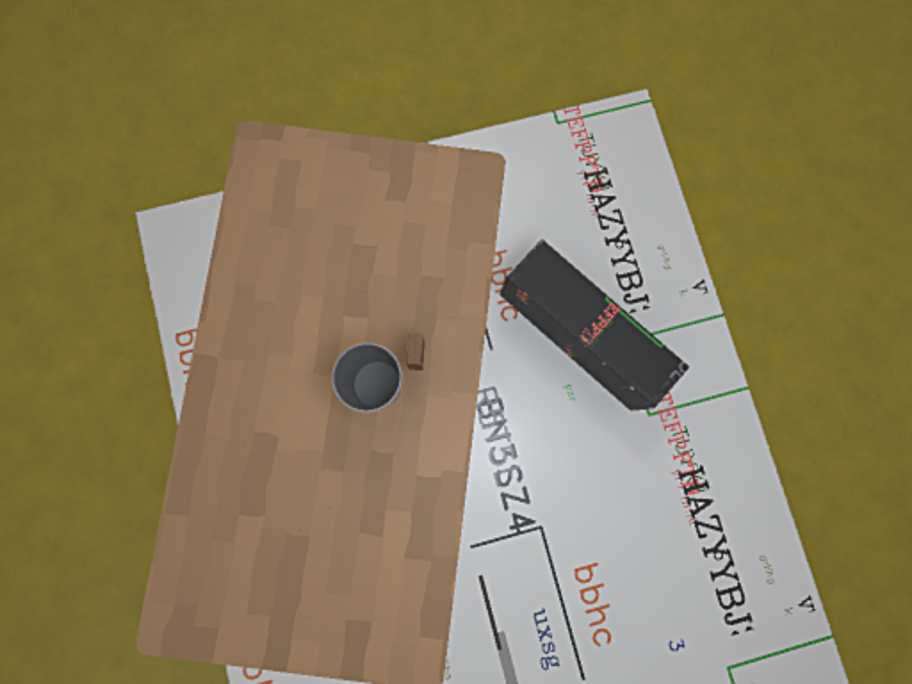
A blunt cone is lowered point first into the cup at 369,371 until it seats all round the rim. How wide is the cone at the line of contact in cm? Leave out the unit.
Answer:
6.1
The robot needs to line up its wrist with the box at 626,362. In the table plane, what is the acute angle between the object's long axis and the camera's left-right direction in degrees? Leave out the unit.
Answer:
42
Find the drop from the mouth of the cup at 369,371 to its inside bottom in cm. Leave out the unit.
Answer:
8.7
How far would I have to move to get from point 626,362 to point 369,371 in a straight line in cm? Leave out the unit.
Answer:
26.5
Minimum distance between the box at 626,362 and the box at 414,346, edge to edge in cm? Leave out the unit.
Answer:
9.8
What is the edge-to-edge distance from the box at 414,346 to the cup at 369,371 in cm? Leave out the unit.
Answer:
0.7
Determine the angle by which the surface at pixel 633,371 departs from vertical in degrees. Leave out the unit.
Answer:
89
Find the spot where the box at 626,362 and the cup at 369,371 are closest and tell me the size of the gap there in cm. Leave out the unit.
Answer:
13.4
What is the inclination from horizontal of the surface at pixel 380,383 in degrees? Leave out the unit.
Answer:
0
